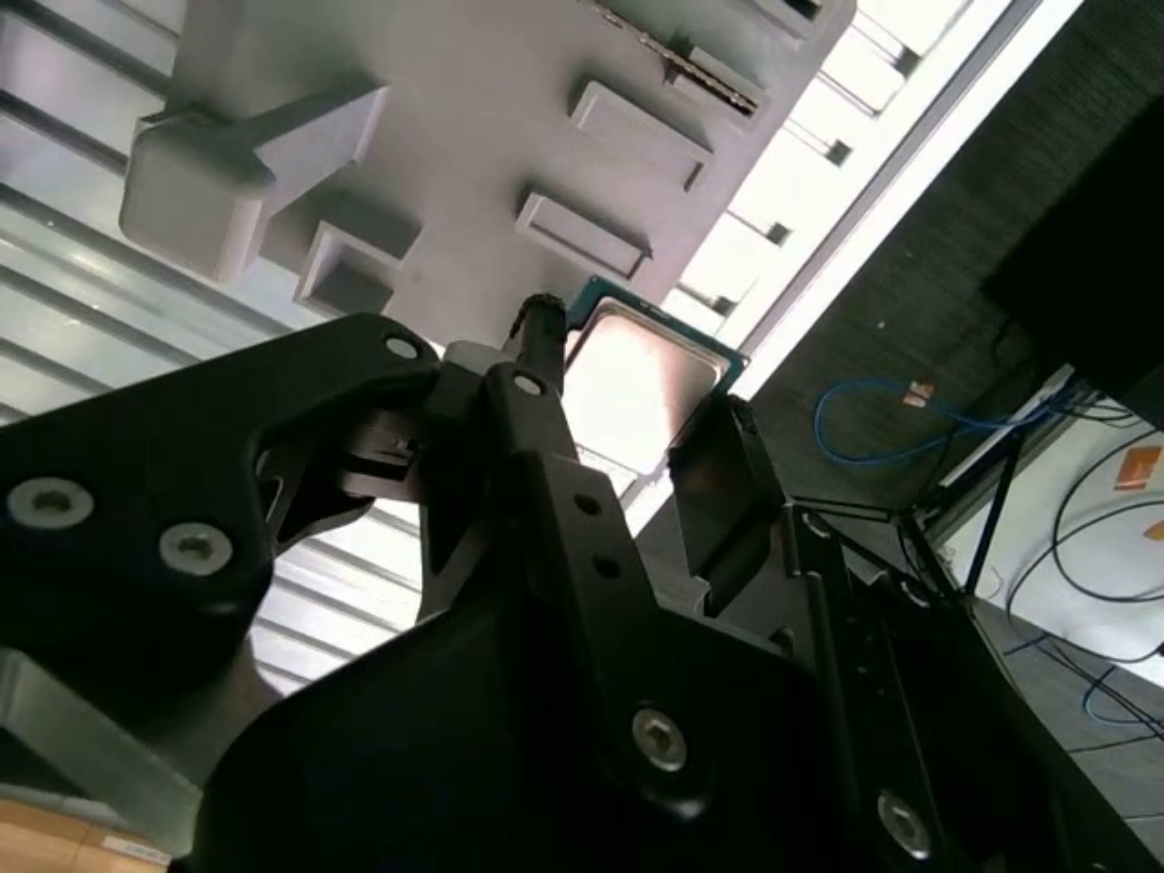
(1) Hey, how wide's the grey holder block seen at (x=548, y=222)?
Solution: 0.7 inches
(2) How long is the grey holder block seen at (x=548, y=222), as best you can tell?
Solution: 2.2 inches
